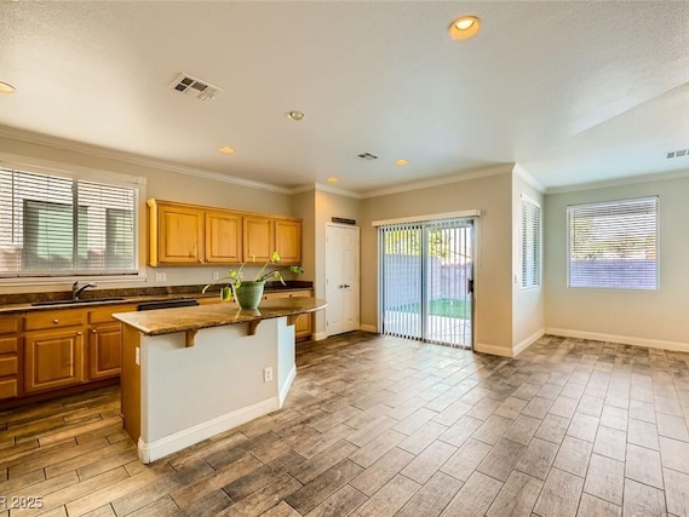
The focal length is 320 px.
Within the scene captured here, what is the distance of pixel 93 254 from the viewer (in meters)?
4.10

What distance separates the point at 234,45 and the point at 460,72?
154 cm

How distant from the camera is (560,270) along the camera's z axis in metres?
5.63

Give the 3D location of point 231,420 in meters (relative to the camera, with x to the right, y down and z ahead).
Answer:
(-0.92, 1.34, 2.68)

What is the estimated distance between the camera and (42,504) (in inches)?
75.3

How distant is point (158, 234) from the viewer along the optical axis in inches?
169

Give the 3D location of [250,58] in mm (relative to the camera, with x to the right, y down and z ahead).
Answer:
(-629, -1348, 2193)

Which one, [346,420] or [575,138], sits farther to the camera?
[575,138]

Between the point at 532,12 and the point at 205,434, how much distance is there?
352cm

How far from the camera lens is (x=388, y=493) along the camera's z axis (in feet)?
6.21

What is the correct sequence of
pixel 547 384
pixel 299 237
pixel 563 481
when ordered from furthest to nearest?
pixel 299 237 > pixel 547 384 > pixel 563 481

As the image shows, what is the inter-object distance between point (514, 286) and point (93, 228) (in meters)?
5.58

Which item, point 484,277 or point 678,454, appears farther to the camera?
point 484,277

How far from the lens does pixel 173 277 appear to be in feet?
15.5

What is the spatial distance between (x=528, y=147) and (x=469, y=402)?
299 centimetres

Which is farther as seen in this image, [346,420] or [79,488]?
[346,420]

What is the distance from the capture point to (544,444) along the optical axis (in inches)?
91.1

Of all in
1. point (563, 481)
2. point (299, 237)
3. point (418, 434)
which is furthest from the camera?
point (299, 237)

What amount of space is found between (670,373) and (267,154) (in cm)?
567

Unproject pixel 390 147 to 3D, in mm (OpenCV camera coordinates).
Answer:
(564, -1338, 3804)

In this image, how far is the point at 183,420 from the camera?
244 cm

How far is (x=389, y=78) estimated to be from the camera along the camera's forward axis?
2.36 meters

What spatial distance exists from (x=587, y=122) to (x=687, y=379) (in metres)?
3.17
